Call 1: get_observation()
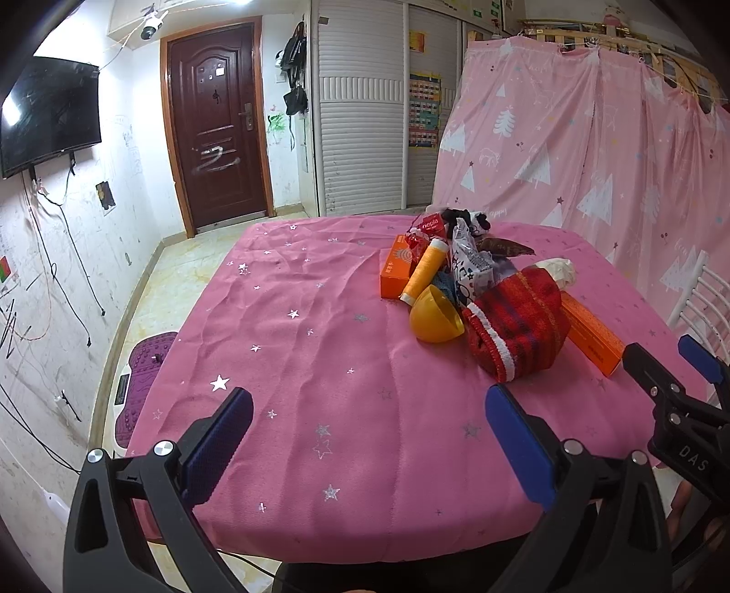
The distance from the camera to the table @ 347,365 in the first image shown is 0.19 metres.
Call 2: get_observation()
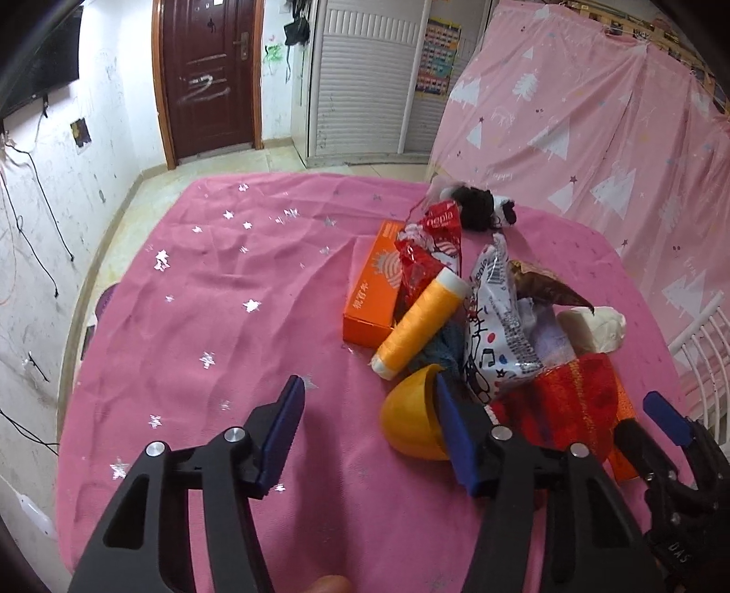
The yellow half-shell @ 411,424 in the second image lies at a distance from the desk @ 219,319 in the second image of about 0.12 metres.
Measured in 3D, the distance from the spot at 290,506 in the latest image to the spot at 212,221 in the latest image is 0.22 metres.
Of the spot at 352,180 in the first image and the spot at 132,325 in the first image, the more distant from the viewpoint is the spot at 352,180 in the first image.
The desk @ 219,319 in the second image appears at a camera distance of 0.15 metres.
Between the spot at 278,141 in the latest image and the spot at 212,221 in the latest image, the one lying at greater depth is the spot at 278,141 in the latest image.
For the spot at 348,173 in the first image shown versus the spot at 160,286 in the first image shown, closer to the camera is the spot at 160,286 in the first image shown.
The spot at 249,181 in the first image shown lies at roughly 2.26 metres from the camera.
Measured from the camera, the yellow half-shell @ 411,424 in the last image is 0.10 metres away.
